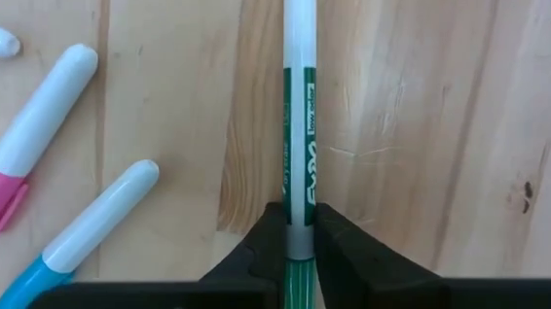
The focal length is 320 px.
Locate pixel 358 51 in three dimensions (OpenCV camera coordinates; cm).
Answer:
(2.3, -2.8, 8.7)

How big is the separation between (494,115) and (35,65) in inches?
5.18

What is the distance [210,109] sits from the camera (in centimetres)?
8.9

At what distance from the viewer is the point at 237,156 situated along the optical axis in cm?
9.1

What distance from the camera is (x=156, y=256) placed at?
9.7cm

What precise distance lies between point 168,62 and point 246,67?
22mm

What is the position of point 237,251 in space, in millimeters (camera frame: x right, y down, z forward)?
(-9, 22, 71)

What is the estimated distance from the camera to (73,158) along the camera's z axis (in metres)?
0.093

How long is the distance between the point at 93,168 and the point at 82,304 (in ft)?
0.225

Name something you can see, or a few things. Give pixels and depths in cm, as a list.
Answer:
- slim green EXPO marker [299,128]: 8.6 cm
- pale wood-plank table [423,128]: 9.0 cm

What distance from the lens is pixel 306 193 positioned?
88mm

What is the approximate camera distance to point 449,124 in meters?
0.090

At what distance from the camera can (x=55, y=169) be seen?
94mm

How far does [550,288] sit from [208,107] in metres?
0.078

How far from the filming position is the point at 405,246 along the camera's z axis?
96 mm
